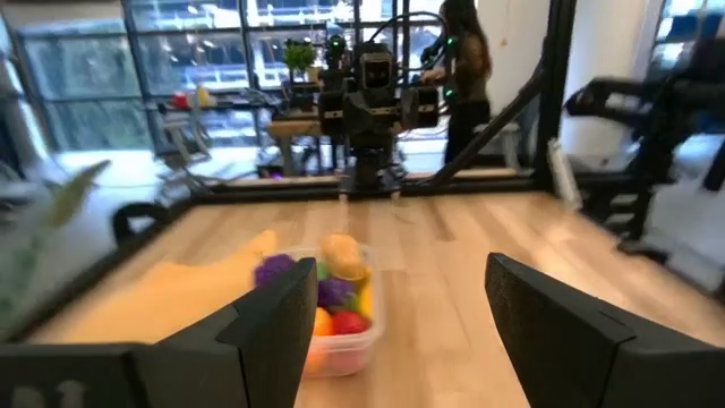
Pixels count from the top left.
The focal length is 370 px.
lens-to-spot at pixel 606,52 distance: 4.0 metres.
camera range to the spot at pixel 47,67: 4.2 metres.
the spot at pixel 40,62 depth (from camera): 4.2 metres.
the spot at pixel 134,36 depth: 4.2 metres.
camera-to-spot at pixel 64,76 distance: 4.3 metres.
camera-to-spot at pixel 177,104 distance: 3.8 metres.
the spot at pixel 134,36 ↔ the spot at pixel 606,52 distance: 5.3 metres.
lens-to-spot at pixel 593,19 distance: 4.0 metres.
